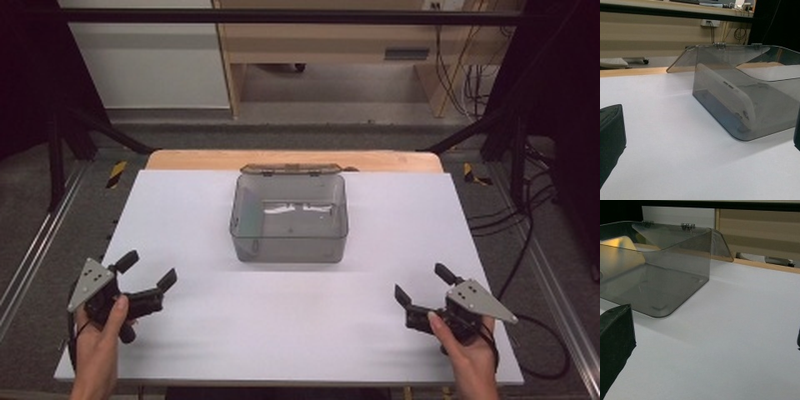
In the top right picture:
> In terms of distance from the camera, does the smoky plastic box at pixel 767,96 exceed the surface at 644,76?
No
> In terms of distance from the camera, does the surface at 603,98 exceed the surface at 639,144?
Yes
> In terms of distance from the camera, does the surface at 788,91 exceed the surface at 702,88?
No
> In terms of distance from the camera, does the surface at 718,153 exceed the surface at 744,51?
No
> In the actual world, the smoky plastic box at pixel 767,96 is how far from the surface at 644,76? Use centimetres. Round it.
29
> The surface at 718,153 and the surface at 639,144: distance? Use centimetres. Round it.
10
